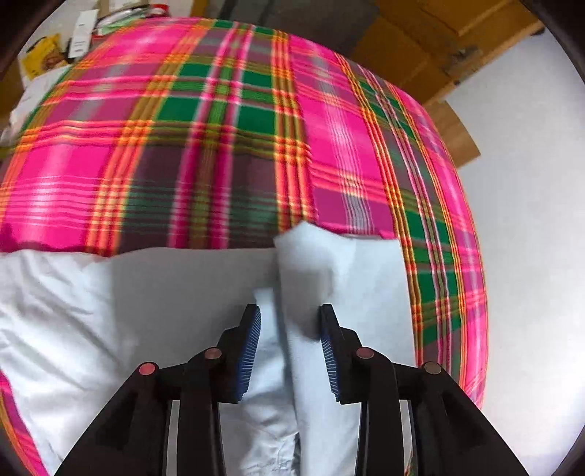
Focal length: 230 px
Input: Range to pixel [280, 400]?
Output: That's 12.0cm.
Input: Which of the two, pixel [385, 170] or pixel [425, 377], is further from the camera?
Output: That would be pixel [385, 170].
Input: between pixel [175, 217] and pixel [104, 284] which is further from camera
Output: pixel [175, 217]
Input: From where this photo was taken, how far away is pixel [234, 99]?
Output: 18.1cm from the camera.
